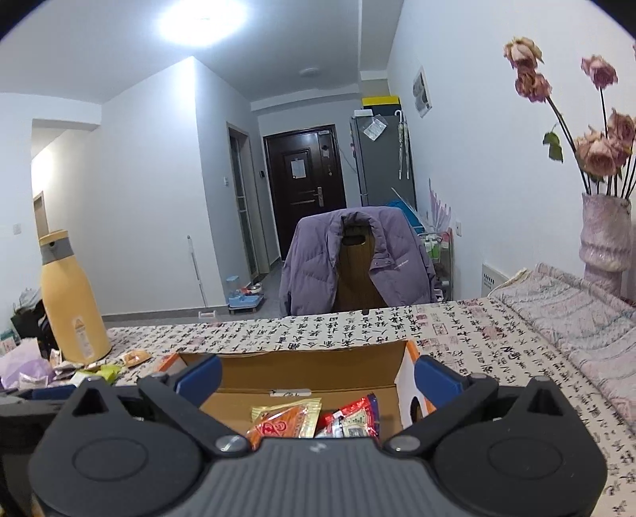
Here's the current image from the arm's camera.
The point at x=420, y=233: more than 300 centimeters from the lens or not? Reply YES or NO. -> NO.
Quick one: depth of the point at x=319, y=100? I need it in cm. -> The depth is 402.2 centimeters.
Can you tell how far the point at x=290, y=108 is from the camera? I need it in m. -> It's 4.109 meters away.
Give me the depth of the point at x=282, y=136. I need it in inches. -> The camera is 171.2 inches from the point at x=282, y=136.
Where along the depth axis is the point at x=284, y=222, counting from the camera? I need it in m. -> The depth is 4.757 meters.
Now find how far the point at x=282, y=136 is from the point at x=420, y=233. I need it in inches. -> Around 130.3 inches, point to point.
